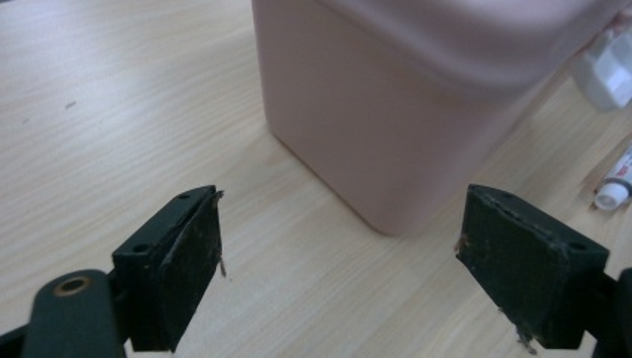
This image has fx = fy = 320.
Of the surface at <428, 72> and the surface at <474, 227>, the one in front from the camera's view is the surface at <474, 227>.
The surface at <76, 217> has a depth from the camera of 21.1 cm.
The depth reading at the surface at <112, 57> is 30.6 cm.
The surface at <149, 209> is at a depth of 21.8 cm.
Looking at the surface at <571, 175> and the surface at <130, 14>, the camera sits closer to the surface at <571, 175>.
